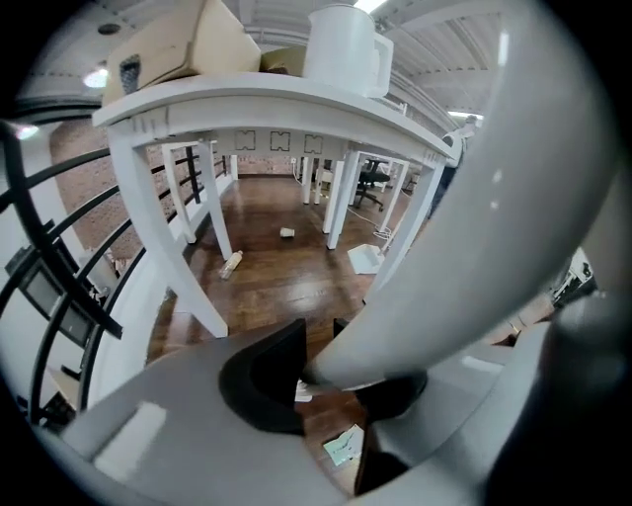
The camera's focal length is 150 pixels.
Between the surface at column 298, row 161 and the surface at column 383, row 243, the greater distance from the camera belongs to the surface at column 298, row 161.
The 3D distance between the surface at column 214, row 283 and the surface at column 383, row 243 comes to one hundred thirty-four centimetres.
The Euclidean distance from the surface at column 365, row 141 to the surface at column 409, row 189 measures four hundred ninety-six centimetres.
